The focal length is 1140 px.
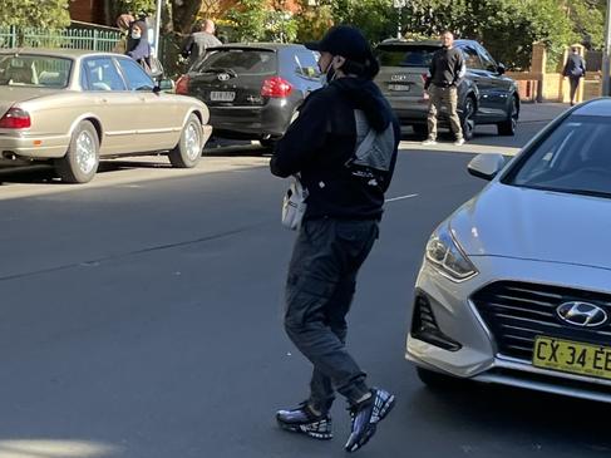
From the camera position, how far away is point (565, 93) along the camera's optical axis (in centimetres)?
4175

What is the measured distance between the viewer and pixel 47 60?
1324 centimetres

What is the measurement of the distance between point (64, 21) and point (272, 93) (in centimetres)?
833

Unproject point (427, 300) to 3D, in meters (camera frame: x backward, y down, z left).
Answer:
(-5.30, 0.33, -0.57)

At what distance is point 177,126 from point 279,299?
745 cm

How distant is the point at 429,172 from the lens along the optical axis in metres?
15.6

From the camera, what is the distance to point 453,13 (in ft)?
122

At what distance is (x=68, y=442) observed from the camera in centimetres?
488

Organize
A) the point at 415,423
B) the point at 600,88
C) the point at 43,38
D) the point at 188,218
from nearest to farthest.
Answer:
the point at 415,423
the point at 188,218
the point at 43,38
the point at 600,88

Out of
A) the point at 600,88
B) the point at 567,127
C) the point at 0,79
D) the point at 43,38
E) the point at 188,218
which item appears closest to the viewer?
the point at 567,127

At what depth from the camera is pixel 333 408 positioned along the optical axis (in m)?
5.54

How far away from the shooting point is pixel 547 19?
3964 centimetres

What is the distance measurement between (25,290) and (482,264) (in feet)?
12.3

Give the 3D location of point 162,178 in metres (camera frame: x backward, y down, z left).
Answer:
(-13.98, -0.62, 1.76)

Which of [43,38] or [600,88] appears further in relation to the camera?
[600,88]

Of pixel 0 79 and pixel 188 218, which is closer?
pixel 188 218

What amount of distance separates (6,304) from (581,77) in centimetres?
3268

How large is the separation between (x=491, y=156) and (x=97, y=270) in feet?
10.6

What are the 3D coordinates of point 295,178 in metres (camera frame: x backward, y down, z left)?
(-4.79, -0.21, 0.04)

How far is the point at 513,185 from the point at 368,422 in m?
1.92

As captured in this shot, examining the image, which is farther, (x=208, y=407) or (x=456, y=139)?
(x=456, y=139)

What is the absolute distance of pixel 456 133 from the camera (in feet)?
66.1

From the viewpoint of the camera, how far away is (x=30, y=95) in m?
12.3
